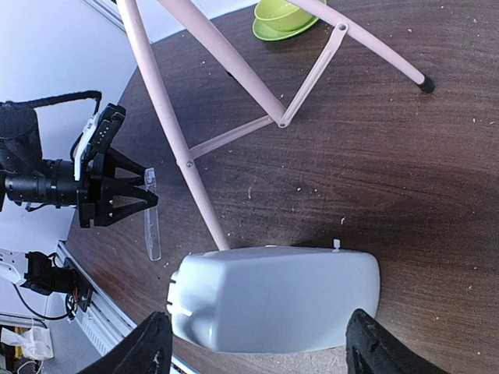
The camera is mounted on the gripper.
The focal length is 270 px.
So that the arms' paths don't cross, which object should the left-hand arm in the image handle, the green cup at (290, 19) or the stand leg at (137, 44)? the stand leg
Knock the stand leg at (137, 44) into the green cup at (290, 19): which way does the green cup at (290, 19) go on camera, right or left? right
